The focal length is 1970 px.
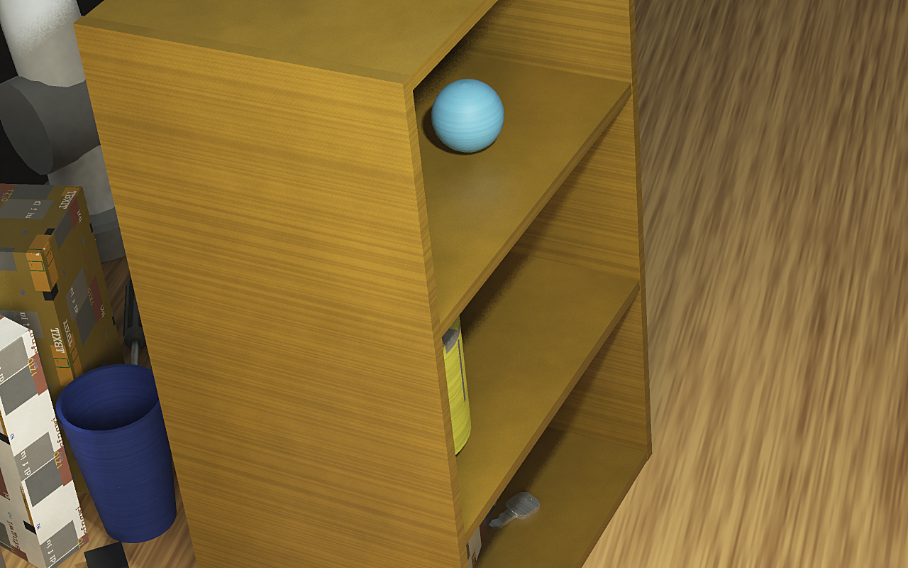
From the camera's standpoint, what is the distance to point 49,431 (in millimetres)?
1213

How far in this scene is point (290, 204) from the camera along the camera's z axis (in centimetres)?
94.2

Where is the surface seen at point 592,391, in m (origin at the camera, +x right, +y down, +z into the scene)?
(0.090, 0.070, 1.277)

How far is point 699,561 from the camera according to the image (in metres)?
1.213

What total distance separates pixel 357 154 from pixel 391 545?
0.828ft

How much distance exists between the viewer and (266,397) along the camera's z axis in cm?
103.3

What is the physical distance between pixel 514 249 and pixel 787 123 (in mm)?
451

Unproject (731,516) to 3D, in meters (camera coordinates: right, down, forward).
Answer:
(0.175, 0.147, 1.242)

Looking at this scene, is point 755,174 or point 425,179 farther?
point 755,174

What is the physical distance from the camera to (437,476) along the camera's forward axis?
1007 millimetres

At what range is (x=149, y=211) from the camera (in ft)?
3.255

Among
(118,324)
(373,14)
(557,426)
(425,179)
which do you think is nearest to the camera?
(373,14)

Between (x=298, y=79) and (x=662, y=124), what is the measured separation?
77.0cm

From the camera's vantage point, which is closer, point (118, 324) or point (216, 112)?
point (216, 112)

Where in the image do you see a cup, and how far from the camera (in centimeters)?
(123,454), 121.7 centimeters

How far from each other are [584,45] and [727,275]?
372mm

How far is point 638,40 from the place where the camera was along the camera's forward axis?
5.704ft

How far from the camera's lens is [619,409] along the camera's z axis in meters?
1.275
